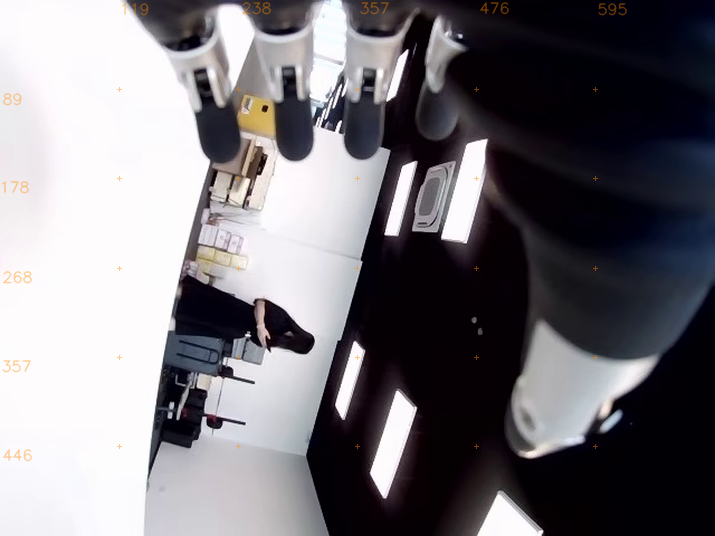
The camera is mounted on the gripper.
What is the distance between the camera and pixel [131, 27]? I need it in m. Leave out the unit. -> 0.162
